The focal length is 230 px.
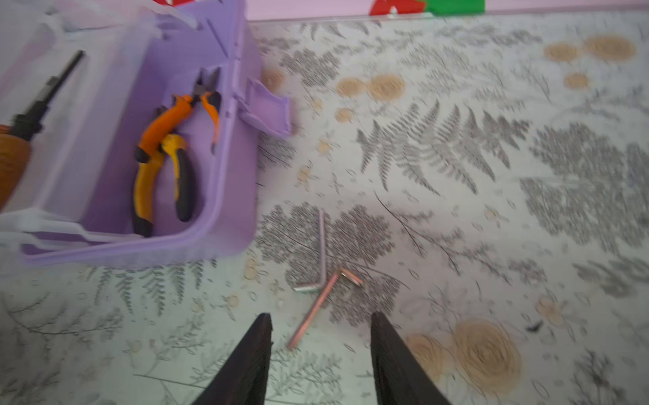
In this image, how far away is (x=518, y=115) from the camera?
21.3 cm

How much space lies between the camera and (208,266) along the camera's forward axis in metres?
0.207

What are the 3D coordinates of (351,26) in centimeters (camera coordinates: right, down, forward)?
(4.2, -21.6, 30.7)

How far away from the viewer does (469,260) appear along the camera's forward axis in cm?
17.2

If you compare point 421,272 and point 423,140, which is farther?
point 423,140

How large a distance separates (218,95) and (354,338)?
0.276m

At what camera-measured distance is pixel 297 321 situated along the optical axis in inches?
6.93

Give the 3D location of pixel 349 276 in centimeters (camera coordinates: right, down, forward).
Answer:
(2.2, 5.9, 17.9)

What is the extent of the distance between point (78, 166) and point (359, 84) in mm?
258

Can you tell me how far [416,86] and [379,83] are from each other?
0.040m

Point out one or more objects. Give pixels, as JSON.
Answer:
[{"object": "dark-shafted screwdriver", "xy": [35, 101]}]

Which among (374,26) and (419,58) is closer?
(419,58)

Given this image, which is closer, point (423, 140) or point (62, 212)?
point (62, 212)

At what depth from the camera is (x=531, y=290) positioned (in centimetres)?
15.8

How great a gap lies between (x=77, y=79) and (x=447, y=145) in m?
0.371

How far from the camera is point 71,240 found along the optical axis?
0.162 m

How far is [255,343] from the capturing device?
0.075 metres

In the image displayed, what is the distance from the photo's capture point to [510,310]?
0.156 m
